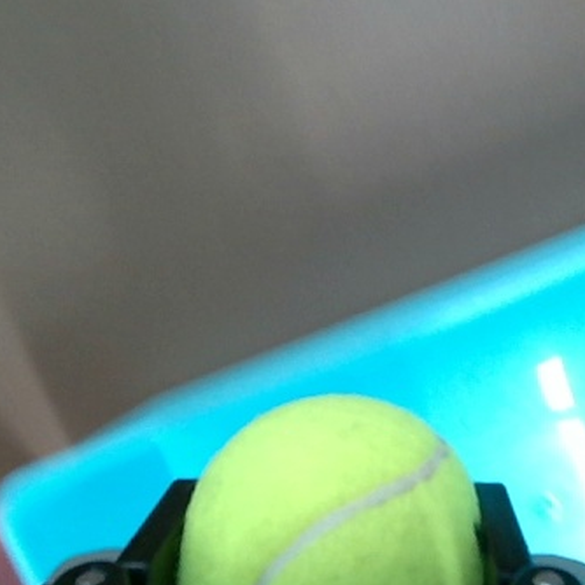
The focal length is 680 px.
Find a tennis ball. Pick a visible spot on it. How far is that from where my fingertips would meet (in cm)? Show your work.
Where the fingertips would meet: at (343, 515), depth ~ 16.4 cm
Tennis ball: at (331, 568), depth ~ 11.9 cm
Forward = object depth - fingertip depth = 11.9 - 16.4 = -4.5 cm
Right of the fingertips ~ 0.1 cm
Down from the fingertips ~ -0.7 cm
Straight-line distance = sqrt(forward**2 + right**2 + down**2) = sqrt((-4.5)**2 + 0.1**2 + (-0.7)**2) = 4.6 cm
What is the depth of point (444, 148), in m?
0.290
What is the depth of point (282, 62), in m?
0.284
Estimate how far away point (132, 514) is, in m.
0.256
